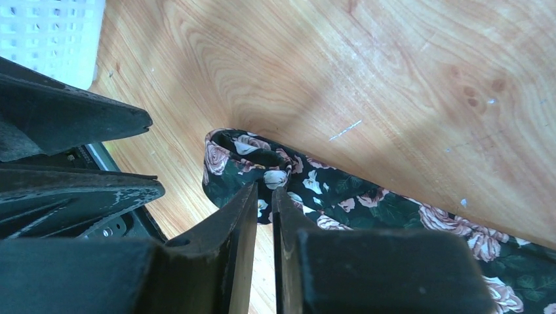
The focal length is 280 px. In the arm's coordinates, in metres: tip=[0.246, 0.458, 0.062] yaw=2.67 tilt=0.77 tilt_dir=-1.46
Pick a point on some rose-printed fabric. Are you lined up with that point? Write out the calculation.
Rose-printed fabric: pixel (342, 201)
Going straight down, the gripper lands at: (289, 173)
Error right in the picture: about 0.034 m
Error up in the picture: about -0.012 m
Picture right, in the arm's axes = (cos(yaw), sin(yaw)) = (cos(2.67), sin(2.67)) = (-0.891, 0.454)
Picture up, in the arm's axes = (-sin(yaw), cos(yaw)) = (-0.454, -0.891)
Move = error right * picture right + error up * picture up = 0.034 * (-0.891, 0.454) + (-0.012) * (-0.454, -0.891) = (-0.025, 0.026) m
Target = tip + move = (0.246, 0.458) + (-0.025, 0.026) = (0.221, 0.484) m
Distance to move = sqrt((-0.025)^2 + 0.026^2) = 0.036 m
Lined up (within 0.02 m)? 0.036 >= 0.02, so no
